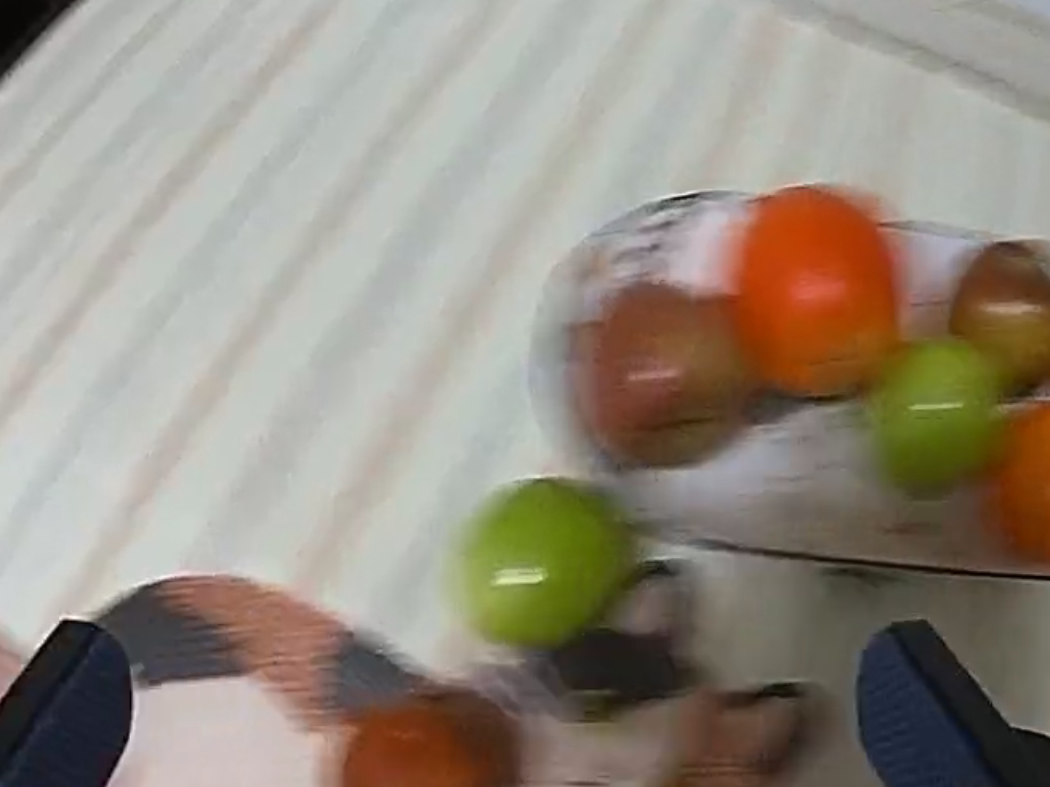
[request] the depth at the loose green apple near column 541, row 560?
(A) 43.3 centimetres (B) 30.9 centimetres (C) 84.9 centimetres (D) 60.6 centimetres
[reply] B
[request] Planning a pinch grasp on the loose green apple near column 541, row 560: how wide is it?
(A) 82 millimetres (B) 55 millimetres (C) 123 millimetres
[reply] B
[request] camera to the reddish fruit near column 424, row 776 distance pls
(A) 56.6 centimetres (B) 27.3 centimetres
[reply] B
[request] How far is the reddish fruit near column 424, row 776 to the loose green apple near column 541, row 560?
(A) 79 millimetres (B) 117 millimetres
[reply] A
